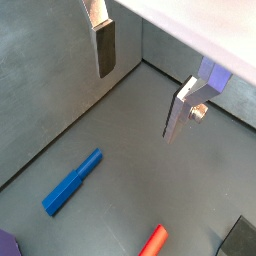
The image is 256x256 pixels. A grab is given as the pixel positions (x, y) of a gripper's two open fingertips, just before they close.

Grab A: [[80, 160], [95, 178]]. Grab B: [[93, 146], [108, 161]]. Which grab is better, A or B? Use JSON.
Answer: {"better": "A", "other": "off_balance"}

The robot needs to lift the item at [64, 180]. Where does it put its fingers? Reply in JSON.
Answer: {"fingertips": [[68, 168], [83, 202]]}

